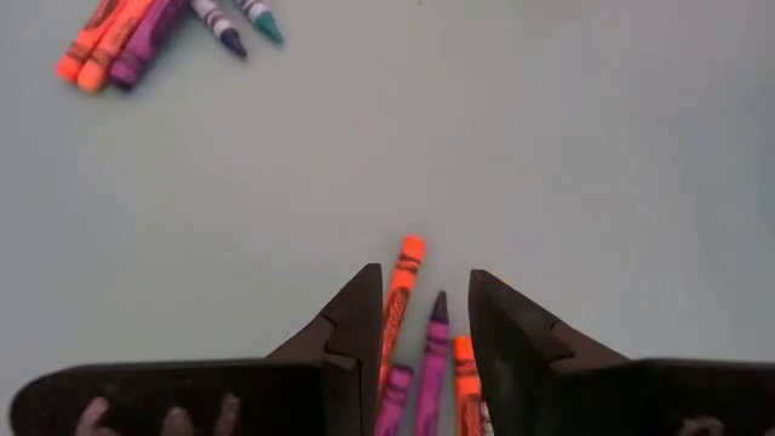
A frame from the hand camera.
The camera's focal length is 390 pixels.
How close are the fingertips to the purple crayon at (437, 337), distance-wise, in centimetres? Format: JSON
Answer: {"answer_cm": 5.6}
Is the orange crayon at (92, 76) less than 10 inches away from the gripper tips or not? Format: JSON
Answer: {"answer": true}
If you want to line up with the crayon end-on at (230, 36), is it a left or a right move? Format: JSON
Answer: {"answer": "left"}
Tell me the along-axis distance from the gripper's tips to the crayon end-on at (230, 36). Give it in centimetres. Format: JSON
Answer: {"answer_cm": 9.2}
